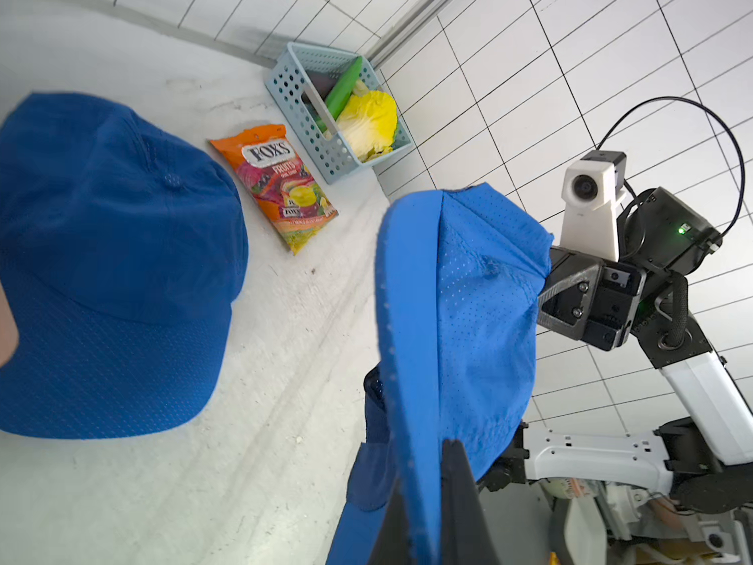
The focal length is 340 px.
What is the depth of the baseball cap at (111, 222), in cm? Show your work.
Actual size ≈ 25.3 cm
Edge pixels: (97, 437), (119, 104)
Size in pixels = √((119 − 97)² + (437 − 104)²) = 334 px
Distance from the camera = focal length × actual size / size in pixels = 340 × 25.3 / 334 = 25.8 cm
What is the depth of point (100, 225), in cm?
24.5
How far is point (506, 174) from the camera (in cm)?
74.6
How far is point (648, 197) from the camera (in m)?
0.312
